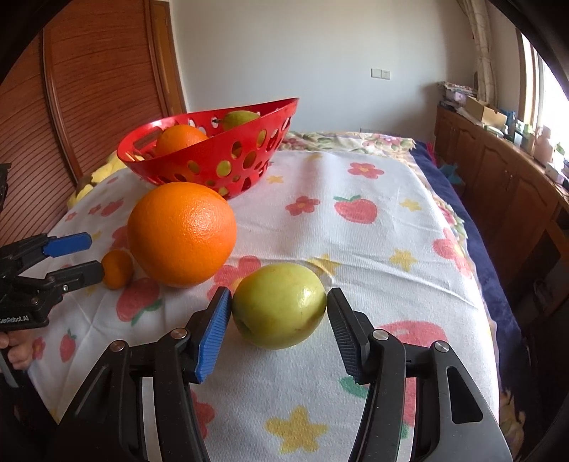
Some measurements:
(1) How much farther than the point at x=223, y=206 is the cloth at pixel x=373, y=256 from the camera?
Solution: ~2.4cm
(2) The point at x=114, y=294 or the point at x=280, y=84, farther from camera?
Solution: the point at x=280, y=84
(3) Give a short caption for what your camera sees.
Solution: Gripper reaching for fruit on a patterned tablecloth
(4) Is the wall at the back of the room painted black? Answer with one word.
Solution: No
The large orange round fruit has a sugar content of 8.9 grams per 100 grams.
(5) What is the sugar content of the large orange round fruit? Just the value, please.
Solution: 8.9 grams per 100 grams
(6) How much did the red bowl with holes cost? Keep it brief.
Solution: Can't tell from the photo.
